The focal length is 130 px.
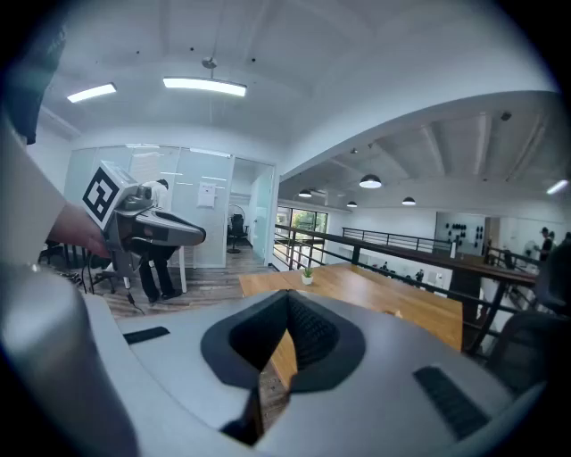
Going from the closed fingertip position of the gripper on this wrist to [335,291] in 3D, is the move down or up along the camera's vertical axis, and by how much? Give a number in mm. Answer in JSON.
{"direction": "down", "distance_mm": 315}

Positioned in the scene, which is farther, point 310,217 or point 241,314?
point 310,217

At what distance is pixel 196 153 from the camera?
2149mm

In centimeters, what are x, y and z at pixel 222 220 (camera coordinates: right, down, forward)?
(-129.0, -9.9, 252.6)

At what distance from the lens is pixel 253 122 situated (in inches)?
99.13

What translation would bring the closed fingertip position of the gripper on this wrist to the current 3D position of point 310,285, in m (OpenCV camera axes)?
(0.138, 0.298, 0.634)

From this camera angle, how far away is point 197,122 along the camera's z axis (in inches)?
79.47

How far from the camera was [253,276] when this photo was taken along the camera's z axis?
788 mm

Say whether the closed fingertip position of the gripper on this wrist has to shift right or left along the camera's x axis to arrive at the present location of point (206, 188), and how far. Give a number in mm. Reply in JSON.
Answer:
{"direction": "left", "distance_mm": 1553}

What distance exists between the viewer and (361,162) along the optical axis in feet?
12.748

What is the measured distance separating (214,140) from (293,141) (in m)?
1.636

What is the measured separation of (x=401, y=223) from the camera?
469.0 centimetres

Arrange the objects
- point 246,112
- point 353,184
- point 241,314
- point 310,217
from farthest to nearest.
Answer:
point 310,217, point 353,184, point 246,112, point 241,314

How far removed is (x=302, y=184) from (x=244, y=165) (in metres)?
3.094

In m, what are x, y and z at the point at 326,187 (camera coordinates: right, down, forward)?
(1.720, -1.657, 5.771)

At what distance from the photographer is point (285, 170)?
280.3 centimetres

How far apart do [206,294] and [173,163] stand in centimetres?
239.2

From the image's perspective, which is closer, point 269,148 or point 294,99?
point 294,99

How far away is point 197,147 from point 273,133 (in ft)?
5.422

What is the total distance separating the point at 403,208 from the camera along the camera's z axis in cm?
459.0

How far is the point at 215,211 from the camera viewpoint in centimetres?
244.2

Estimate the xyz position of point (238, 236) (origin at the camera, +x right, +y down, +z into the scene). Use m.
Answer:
(-1.679, 0.381, 4.469)

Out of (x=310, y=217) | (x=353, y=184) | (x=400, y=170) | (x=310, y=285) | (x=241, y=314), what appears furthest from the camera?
(x=310, y=217)

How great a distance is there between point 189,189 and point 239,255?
208.2 centimetres

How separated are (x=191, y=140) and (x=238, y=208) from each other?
2.581 m

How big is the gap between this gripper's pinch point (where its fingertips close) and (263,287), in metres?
0.641

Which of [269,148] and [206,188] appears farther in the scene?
[269,148]
